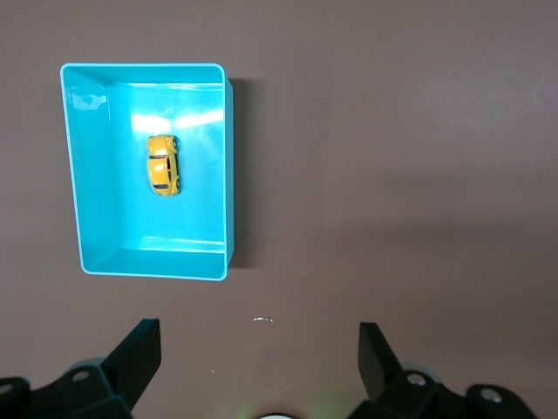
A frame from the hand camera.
How much farther than the surface at 377,401 is the surface at 268,154 from the camera, in cm?
=> By about 50 cm.
From the viewpoint of this shot, is the bin at 229,175 under 30 cm away? Return a boolean.
=> false
How far back from the lens is the surface at 532,18, in cm?
=> 52 cm.
distance from camera to the surface at 114,226, in cm?
=> Maybe 61 cm.
Estimate how far from the lens the surface at 232,147 is. Answer in cm.
=> 57 cm or so.
Checking: how far is the bin at 229,175 from the surface at 114,226, in cm?
=> Roughly 24 cm in a straight line.
